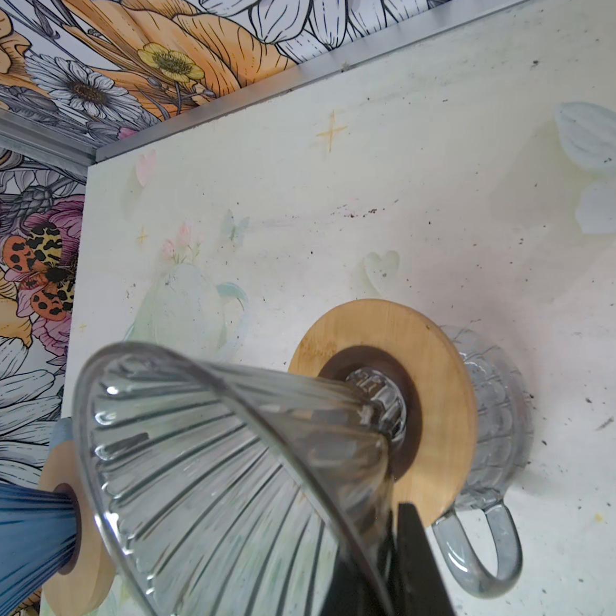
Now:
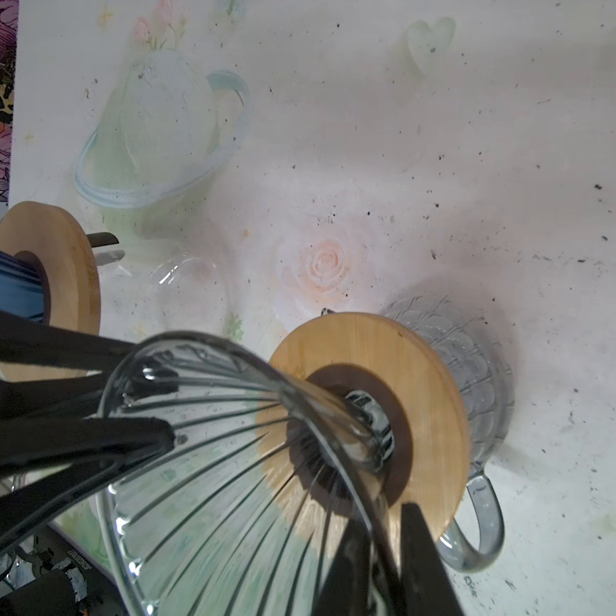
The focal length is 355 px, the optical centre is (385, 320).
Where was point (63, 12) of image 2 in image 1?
[113, 233]
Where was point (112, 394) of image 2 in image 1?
moved
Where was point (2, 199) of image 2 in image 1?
[61, 372]
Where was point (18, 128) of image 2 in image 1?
[75, 317]
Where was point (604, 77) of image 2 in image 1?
[520, 303]
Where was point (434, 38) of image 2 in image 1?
[385, 265]
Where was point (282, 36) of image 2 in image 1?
[271, 258]
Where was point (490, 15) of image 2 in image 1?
[425, 250]
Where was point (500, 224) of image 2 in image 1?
hidden
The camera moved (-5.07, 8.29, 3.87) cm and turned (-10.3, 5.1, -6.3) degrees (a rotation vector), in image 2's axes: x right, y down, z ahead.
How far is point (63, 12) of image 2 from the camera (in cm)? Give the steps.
Match in image 1: (113, 233)
Lens distortion: small, but non-square pixels can throw off triangulation
Estimated depth ≈ 41.9 cm
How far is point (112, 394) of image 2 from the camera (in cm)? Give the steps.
Match in image 1: it moved, so can't triangulate
Estimated depth ≈ 11.6 cm
